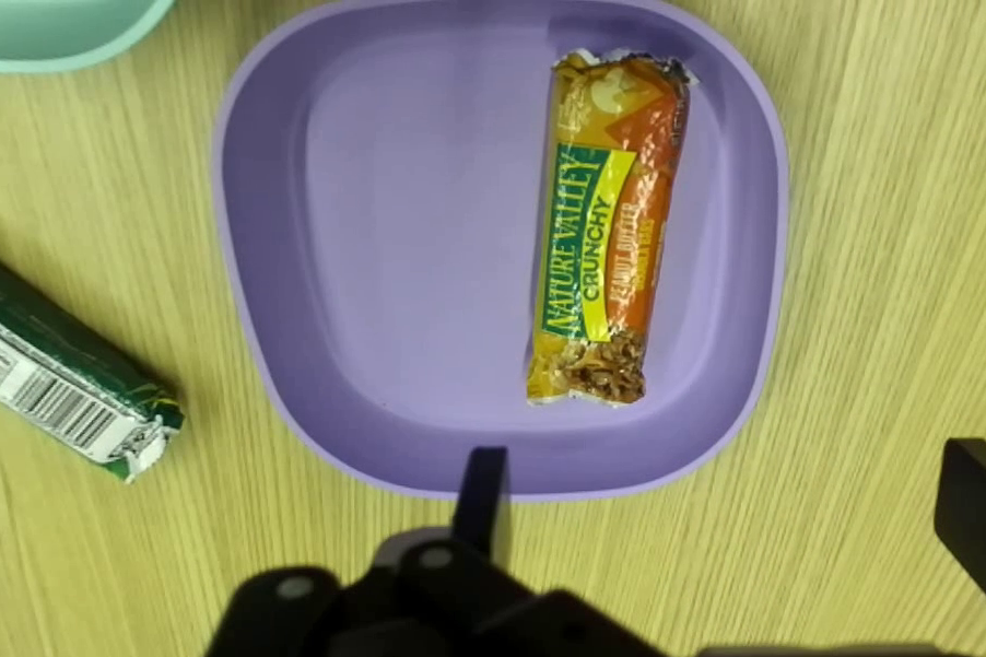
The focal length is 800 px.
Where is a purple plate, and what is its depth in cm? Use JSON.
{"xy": [419, 264], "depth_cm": 30.4}
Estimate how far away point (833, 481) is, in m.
0.352
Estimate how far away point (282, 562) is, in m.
0.395
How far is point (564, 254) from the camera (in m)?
0.265
